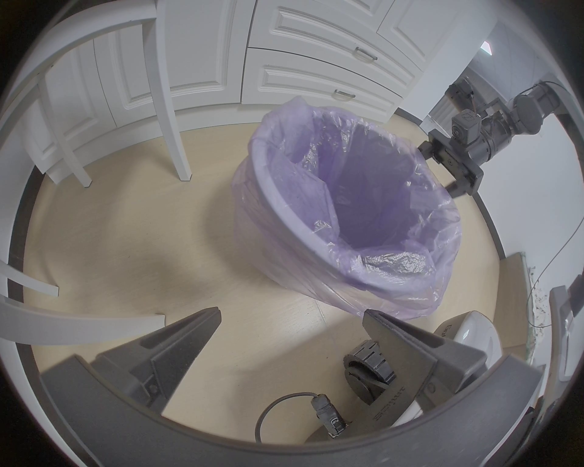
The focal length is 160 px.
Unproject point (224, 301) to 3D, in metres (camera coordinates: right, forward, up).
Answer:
(-0.123, 0.264, -0.125)

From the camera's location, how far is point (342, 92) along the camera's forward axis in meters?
0.467

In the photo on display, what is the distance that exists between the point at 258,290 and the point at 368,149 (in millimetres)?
305

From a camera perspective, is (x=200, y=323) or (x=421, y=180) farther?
(x=421, y=180)

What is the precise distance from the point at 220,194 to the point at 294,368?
16.01 inches

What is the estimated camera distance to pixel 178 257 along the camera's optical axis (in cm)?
27.1

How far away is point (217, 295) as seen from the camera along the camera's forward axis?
265 mm

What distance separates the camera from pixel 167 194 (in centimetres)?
31.4

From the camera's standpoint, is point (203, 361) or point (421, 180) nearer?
point (421, 180)

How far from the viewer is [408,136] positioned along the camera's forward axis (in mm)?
1016

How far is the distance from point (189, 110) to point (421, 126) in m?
2.681

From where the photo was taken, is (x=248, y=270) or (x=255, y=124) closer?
(x=248, y=270)

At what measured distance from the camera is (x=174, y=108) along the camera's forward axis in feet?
1.042

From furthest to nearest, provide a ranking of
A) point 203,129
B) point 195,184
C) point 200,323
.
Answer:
1. point 203,129
2. point 195,184
3. point 200,323

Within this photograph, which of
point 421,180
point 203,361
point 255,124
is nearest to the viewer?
point 421,180

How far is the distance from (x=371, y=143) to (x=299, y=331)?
0.346 m

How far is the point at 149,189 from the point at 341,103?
74.1 centimetres

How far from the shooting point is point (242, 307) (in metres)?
0.268

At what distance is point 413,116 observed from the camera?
1372mm

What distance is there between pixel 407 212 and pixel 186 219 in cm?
40.5

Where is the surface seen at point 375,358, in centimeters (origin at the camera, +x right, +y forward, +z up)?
(13.3, 19.0, -19.8)

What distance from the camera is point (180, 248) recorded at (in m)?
0.278

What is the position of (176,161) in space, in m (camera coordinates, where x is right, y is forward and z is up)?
(-0.256, 0.282, 0.161)
